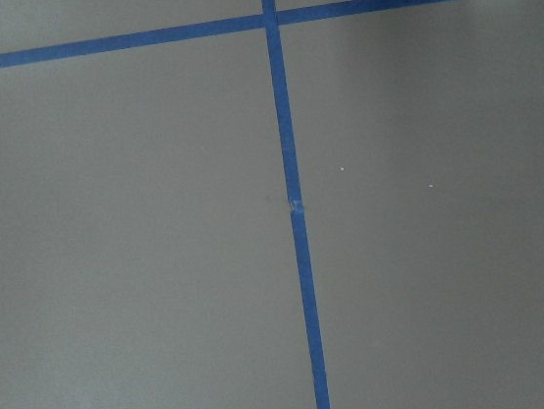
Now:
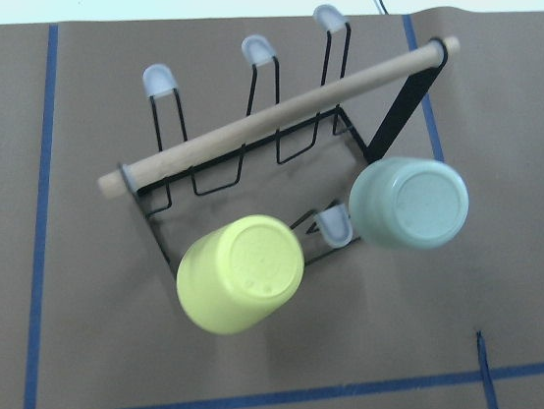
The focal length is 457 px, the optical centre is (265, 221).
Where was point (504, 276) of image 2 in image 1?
out of view
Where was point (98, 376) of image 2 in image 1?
out of view
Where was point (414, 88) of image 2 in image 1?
out of view
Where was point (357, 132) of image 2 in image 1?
out of view
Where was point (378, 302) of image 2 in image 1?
out of view
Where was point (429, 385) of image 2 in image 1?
out of view
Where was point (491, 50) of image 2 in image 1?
out of view
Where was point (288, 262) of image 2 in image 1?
out of view
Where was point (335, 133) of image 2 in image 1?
out of view
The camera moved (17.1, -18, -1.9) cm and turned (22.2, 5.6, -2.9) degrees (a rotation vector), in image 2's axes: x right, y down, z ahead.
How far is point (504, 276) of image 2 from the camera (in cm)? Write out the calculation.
Match in image 1: out of view, so can't triangulate
Depth by eye: about 45.3 cm
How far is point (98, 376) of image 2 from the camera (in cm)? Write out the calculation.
Match in image 1: out of view, so can't triangulate
Depth by eye: about 39.5 cm
